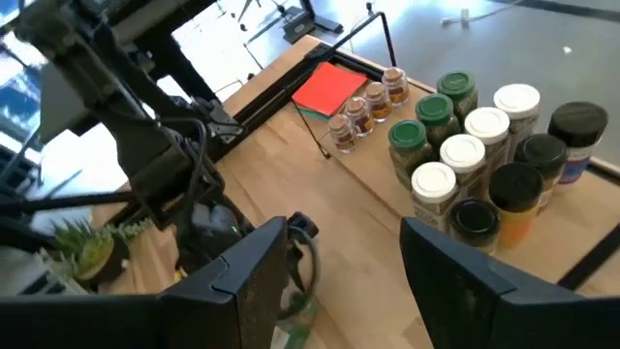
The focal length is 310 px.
Query: camera frame (x forward, y left, z up): where is the taller green-lidded jar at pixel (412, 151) relative to the fingertip point, in mm?
Result: (267, -105, 47)
Query: Using the camera's axis convention (x forward, y left, z up), give the vector in mm that goes from the gripper's fingertips to the green lid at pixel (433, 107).
Result: (276, -134, 103)
